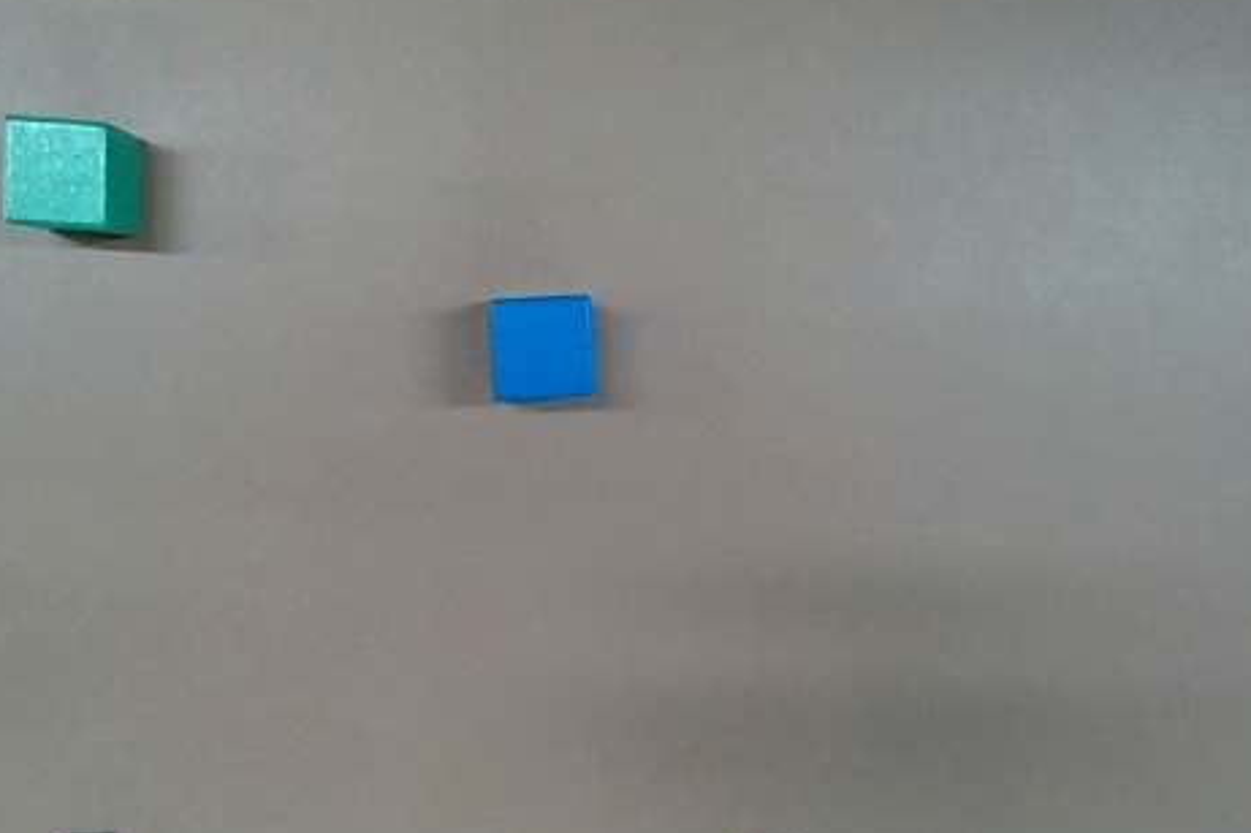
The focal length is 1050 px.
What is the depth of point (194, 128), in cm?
53.4
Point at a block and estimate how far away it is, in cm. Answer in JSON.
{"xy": [74, 169], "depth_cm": 48.7}
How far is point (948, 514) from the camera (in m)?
0.58
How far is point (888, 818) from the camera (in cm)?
60.6
